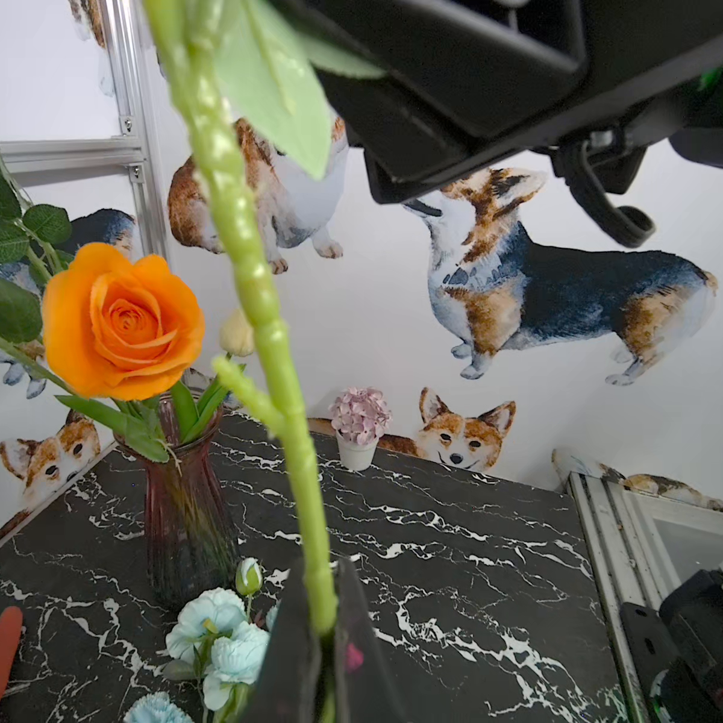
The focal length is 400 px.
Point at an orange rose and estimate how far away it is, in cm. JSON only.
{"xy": [124, 329], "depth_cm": 19.5}
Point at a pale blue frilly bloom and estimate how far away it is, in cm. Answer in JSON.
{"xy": [216, 608], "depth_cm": 38.1}
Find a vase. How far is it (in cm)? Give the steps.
Location: (188, 525)
Opposite edges: (145, 506), (222, 498)
Span in pixels = √((222 - 145)² + (506 - 498)²) = 77 px
True span ≈ 7.4 cm
Distance = focal length × true span / span in pixels = 400 × 7.4 / 77 = 38.4 cm
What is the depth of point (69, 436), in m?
0.616
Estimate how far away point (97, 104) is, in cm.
58.2
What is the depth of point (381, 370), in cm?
67.5
